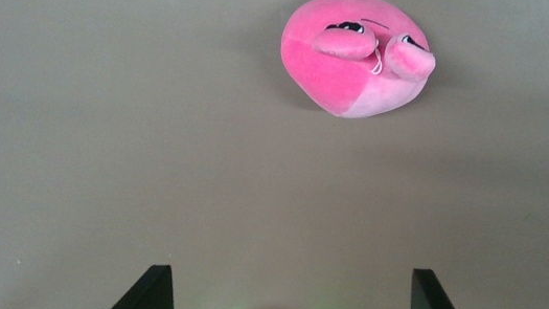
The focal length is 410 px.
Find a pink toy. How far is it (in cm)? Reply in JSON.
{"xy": [355, 52], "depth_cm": 38.7}
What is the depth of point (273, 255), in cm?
66.9
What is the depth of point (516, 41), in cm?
54.9
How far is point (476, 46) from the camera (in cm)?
55.4
